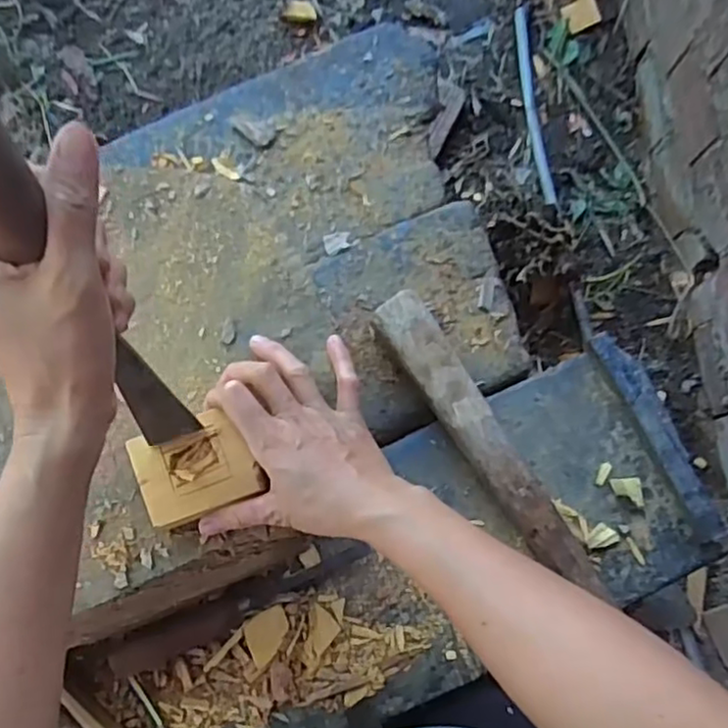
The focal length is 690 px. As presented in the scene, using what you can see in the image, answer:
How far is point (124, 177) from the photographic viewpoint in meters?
0.539

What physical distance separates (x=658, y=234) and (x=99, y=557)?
1284 mm

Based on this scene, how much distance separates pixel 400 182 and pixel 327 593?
1.449ft

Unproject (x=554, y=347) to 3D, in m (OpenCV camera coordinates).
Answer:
(0.365, -0.025, 1.365)

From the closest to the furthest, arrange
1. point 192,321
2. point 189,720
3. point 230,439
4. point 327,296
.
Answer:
point 230,439, point 192,321, point 189,720, point 327,296

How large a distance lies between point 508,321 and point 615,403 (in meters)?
0.136

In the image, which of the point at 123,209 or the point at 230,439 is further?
the point at 123,209

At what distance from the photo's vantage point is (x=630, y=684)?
28.8cm

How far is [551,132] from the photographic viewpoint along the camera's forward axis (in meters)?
1.477

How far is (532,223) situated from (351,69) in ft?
1.725

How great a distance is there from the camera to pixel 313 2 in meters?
1.499

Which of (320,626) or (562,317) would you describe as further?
(562,317)

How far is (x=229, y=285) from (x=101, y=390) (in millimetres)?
231

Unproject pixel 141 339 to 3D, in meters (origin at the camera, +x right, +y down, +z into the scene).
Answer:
(-0.164, -0.016, 0.505)

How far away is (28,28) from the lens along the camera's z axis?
1416 millimetres

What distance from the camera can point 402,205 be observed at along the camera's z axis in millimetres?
773

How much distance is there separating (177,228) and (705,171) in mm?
1100

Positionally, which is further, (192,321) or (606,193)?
(606,193)

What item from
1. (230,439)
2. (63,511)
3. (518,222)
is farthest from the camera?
(518,222)

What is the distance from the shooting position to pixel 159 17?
4.768ft

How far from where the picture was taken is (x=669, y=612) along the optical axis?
1.199 meters

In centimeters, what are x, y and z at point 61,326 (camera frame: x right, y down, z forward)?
(-12.4, -1.4, 28.0)

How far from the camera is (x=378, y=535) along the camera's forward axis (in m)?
0.392
